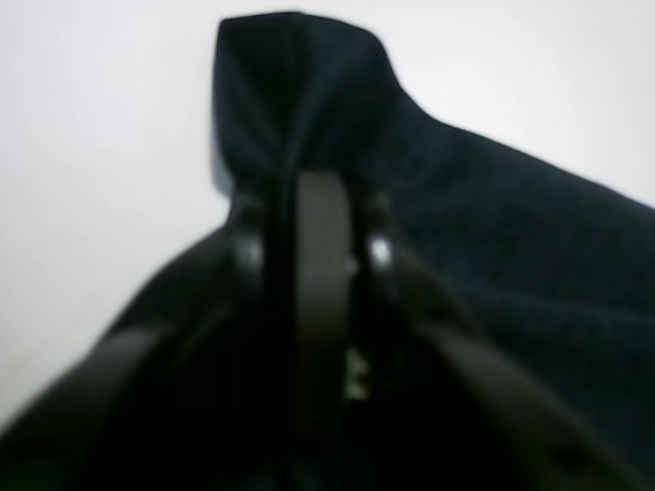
**Question:** Taking 60 mm as the threshold, is the spot at pixel x=331, y=301 beyond it from the camera?
**Answer:** Yep.

**Question:** camera to the spot at pixel x=60, y=181 distance pls
**Answer:** Roughly 137 mm.

**Question:** Work out how far the spot at pixel x=12, y=96 is from the camera's viewpoint.
**Answer:** Roughly 142 mm.

**Question:** the depth at the spot at pixel x=85, y=43?
**Answer:** Roughly 146 mm.

**Question:** From this vantage point, how far off is the spot at pixel x=67, y=164?
**Answer:** Roughly 138 mm.

**Question:** Please determine how far apart the spot at pixel x=331, y=301 and the spot at pixel x=67, y=164 are.
**Answer:** Roughly 76 mm.

**Question:** Measure the straight-line distance from the spot at pixel x=12, y=96 to the spot at pixel x=60, y=181.
**Answer:** Roughly 25 mm.

